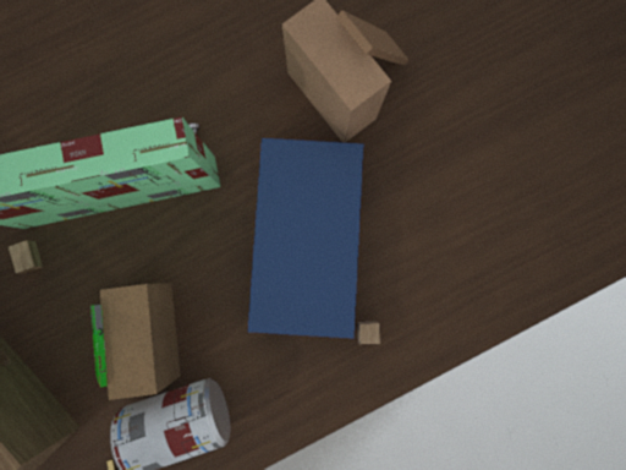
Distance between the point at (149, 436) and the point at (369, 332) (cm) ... 26.1
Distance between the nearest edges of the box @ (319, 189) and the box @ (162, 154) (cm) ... 5.3
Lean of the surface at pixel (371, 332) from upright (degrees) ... 90
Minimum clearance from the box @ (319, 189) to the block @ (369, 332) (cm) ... 0.7
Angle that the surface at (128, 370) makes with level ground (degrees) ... 0
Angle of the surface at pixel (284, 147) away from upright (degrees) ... 90
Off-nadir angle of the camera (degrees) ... 5
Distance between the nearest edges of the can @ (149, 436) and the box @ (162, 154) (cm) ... 22.2
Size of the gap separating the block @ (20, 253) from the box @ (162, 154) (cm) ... 1.9
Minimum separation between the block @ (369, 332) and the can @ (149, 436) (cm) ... 17.3
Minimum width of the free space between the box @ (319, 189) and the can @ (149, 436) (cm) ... 6.9
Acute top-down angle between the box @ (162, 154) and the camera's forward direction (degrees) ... 78
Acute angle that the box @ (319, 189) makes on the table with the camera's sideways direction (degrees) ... 87
